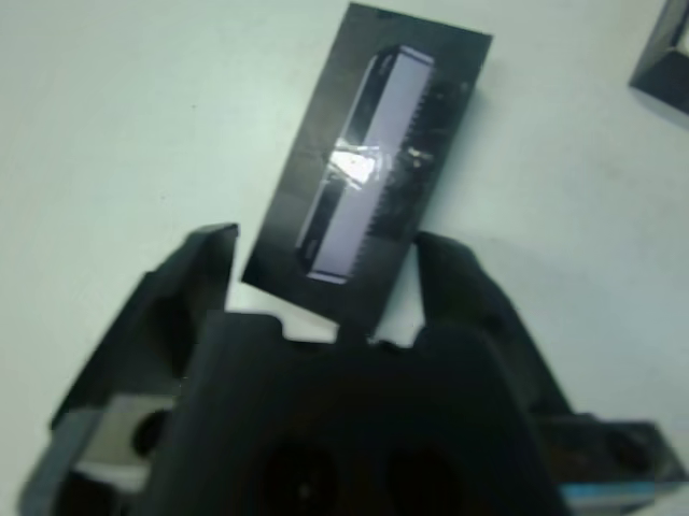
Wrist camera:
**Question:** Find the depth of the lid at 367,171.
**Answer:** 4.4in

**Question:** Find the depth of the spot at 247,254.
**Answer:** 5.6in

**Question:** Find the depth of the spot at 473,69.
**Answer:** 4.2in

